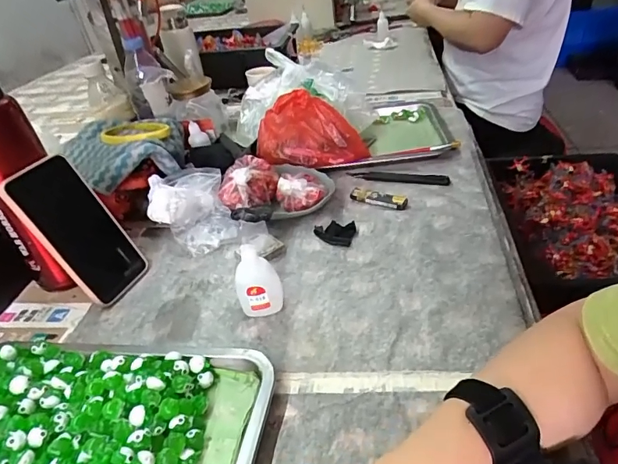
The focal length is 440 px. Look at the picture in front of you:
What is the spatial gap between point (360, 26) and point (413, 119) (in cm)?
74.7

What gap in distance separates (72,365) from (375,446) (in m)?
0.28

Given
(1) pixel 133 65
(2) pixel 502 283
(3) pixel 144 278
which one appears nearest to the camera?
(2) pixel 502 283

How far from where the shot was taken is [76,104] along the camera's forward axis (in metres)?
1.15

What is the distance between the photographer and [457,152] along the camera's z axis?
65.7 centimetres

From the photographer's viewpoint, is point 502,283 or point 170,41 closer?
point 502,283

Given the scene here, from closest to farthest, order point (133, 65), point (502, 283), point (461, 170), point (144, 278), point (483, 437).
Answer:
point (483, 437)
point (502, 283)
point (144, 278)
point (461, 170)
point (133, 65)

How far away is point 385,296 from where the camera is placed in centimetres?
45.8

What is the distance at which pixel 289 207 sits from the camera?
0.61 m

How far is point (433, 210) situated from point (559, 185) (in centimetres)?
47.3

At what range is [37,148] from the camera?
0.49 m

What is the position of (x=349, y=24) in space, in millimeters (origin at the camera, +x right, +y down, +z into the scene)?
(132, -663, 1413)

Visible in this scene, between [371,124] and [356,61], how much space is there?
455 mm

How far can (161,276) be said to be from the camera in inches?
21.07

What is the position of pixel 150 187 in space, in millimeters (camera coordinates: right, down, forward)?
(-209, -58, 602)

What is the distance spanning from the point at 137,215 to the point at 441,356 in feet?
1.45

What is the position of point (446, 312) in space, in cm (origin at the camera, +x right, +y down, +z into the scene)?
(13.4, 7.8, 42.3)

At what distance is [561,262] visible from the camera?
748 mm

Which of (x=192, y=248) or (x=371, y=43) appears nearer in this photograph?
(x=192, y=248)

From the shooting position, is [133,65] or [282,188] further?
[133,65]

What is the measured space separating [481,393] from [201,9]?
2134 mm

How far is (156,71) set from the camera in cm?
74.7

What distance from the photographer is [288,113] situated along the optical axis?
64.5cm
